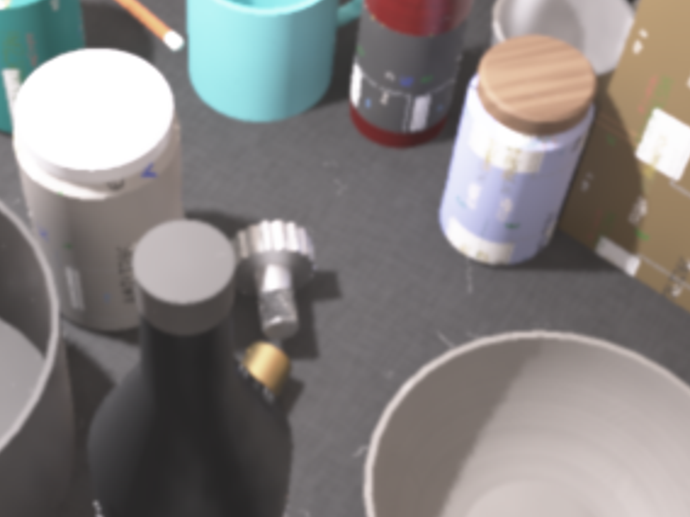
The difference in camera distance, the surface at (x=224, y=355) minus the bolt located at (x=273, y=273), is -30.0 centimetres.
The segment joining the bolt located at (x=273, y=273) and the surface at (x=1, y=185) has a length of 18.5 centimetres.
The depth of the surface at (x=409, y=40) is 74.2 centimetres.
